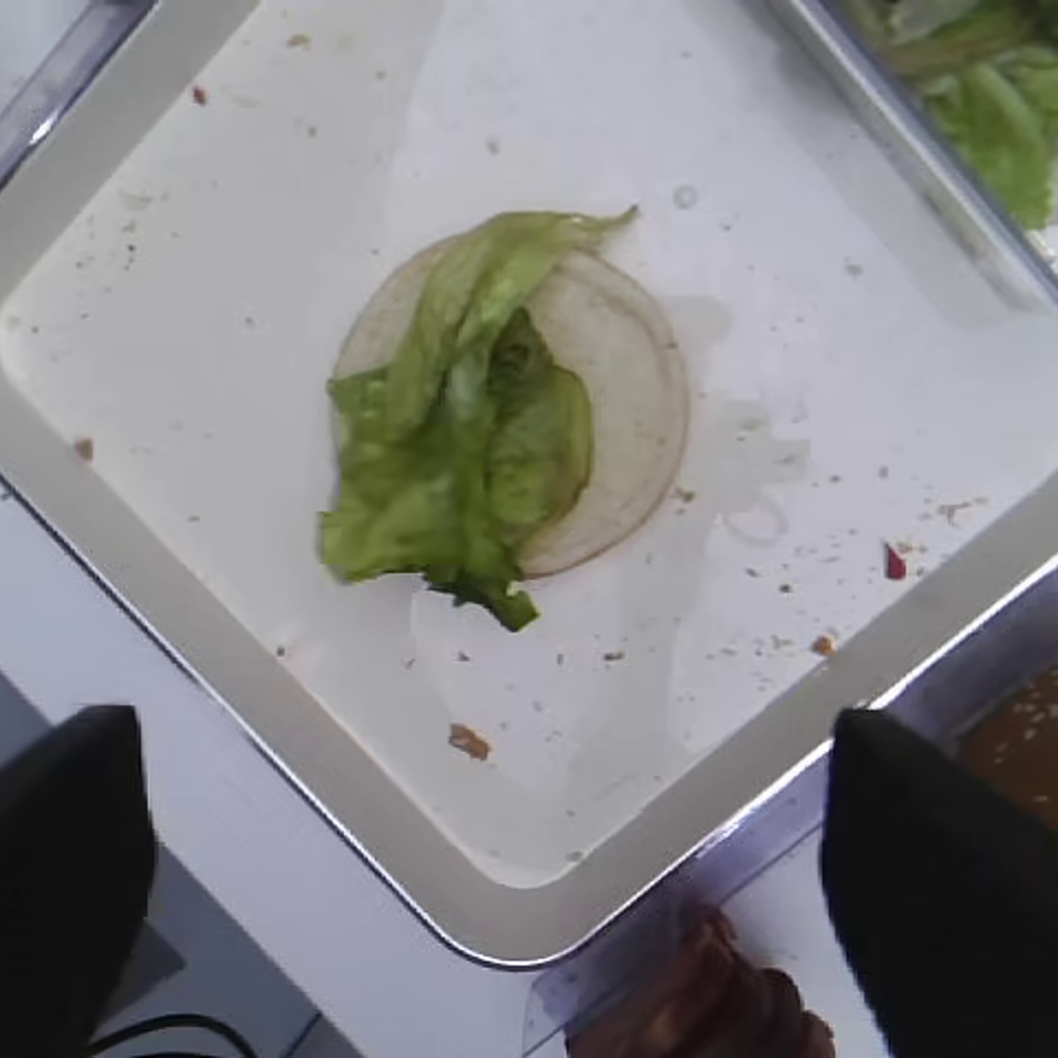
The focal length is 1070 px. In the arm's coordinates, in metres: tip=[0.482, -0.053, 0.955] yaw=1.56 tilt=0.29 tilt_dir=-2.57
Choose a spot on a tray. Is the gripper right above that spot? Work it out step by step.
Tray: pixel (153, 298)
Spot straight below the gripper: (585, 539)
Error right in the picture ≈ -0.126 m
Error up in the picture ≈ 0.062 m
Picture right, in the arm's axes = (cos(yaw), sin(yaw)) = (cos(1.56), sin(1.56)) = (0.011, 1.000)
Picture up, in the arm's axes = (-sin(yaw), cos(yaw)) = (-1.000, 0.011)
Move = error right × picture right + error up × picture up = -0.126 × (0.011, 1.000) + 0.062 × (-1.000, 0.011) = (-0.063, -0.125) m
New position = tip + move = (0.482, -0.053) + (-0.063, -0.125) = (0.419, -0.178) m
Distance to move = √((-0.063)² + (-0.125)²) = 0.140 m
Lined up (within 0.02 m)? 0.140 ≥ 0.02, so no
